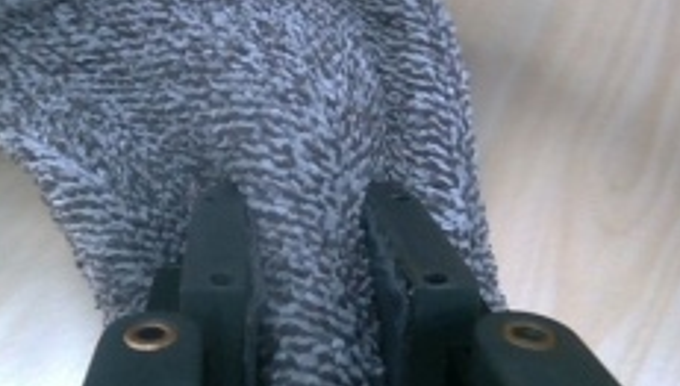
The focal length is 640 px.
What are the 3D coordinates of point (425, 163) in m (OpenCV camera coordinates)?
(0.013, -0.005, 0.102)

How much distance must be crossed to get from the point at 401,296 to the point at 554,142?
12.7cm

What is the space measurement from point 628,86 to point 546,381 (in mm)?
160

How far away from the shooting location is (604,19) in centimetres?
21.5

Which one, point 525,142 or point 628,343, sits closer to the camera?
point 628,343

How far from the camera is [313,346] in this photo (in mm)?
79

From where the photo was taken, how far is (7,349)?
0.134 meters

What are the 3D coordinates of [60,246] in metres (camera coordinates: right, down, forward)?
(-0.068, 0.013, 0.148)

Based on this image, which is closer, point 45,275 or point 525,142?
point 45,275

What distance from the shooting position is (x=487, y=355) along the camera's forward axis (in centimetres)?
6.8

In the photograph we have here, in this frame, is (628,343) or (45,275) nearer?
(45,275)

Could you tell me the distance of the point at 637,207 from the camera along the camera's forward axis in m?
0.183

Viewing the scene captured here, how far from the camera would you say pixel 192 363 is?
6.1 cm

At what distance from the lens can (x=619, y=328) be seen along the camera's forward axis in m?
0.166

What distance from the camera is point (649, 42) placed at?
0.213 meters

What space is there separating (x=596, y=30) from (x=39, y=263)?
177 millimetres

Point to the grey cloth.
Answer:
(231,75)
